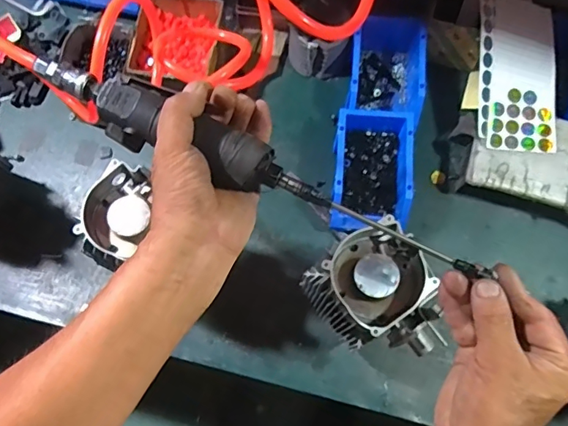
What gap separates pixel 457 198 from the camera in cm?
79.5

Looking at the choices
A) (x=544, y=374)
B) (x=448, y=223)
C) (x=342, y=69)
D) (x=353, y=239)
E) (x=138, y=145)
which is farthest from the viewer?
(x=342, y=69)

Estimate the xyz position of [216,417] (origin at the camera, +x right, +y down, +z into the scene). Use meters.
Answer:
(-0.192, 0.584, 1.328)

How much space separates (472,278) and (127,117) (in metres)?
0.292

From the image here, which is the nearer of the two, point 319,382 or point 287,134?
point 319,382

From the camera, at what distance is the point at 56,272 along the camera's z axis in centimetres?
74.5

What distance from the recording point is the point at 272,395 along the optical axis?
1363 mm

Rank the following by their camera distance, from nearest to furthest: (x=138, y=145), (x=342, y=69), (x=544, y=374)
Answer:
(x=544, y=374)
(x=138, y=145)
(x=342, y=69)

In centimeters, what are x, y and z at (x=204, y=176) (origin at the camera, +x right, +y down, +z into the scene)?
(-5.9, -2.6, 34.9)

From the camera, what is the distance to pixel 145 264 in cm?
33.4

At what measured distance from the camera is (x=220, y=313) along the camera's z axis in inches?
28.81

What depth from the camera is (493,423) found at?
0.326m

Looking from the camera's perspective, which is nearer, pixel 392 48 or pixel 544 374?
pixel 544 374

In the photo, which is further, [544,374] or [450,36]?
[450,36]

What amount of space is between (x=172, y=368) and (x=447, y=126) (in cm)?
95.2

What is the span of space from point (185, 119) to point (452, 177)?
57.5cm

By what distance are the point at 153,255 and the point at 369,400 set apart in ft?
1.601

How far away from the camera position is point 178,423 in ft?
4.257

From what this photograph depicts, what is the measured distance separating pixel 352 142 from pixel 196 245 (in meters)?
0.509

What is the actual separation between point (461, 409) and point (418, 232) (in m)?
0.466

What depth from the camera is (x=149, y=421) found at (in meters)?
1.282

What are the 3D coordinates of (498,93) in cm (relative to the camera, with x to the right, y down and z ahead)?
(32.9, -18.3, 77.9)

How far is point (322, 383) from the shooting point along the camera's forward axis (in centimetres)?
70.2
